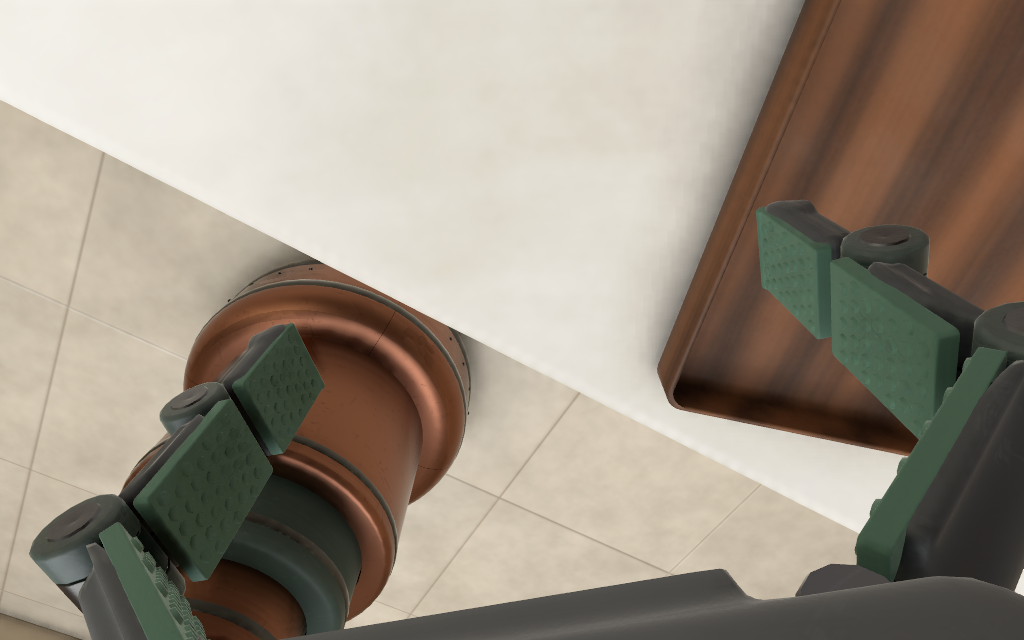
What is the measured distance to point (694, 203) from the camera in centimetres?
25.2

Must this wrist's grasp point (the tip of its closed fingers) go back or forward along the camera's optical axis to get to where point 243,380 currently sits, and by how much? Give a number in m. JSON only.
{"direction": "back", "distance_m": 0.024}

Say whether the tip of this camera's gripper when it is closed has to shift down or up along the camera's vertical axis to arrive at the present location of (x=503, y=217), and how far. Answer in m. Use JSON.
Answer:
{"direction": "up", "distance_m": 0.042}

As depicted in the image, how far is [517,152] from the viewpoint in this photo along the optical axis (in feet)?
0.800

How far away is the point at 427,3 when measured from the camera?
0.219 meters

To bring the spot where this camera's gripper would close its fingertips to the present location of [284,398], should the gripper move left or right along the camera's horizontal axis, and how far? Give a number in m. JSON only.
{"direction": "left", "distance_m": 0.068}

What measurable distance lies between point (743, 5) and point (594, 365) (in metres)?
0.169

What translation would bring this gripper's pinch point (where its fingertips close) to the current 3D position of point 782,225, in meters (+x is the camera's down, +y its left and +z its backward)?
(-0.019, -0.064, 0.029)

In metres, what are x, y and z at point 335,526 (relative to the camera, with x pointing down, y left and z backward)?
(0.266, 0.227, -0.729)

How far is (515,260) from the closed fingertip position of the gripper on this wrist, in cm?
9.9

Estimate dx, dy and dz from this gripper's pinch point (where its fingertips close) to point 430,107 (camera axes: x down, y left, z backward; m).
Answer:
(-0.084, 0.037, -0.066)

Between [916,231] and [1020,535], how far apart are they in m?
0.072

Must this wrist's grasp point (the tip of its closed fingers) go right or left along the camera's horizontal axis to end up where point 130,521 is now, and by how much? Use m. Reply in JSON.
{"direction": "left", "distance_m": 0.077}

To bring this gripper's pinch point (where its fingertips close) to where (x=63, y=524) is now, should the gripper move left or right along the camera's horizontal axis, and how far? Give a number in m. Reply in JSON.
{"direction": "left", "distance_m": 0.088}

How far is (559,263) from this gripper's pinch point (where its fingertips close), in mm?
100

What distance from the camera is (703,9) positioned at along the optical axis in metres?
0.218

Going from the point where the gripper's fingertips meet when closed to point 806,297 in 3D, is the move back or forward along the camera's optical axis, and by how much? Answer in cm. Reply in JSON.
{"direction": "back", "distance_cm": 3.6}

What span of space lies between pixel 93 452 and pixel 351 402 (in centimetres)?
89.9

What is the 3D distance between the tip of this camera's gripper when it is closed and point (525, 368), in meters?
1.021

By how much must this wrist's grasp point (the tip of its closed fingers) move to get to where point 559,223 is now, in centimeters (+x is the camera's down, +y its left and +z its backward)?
(-3.9, -1.9, -8.7)
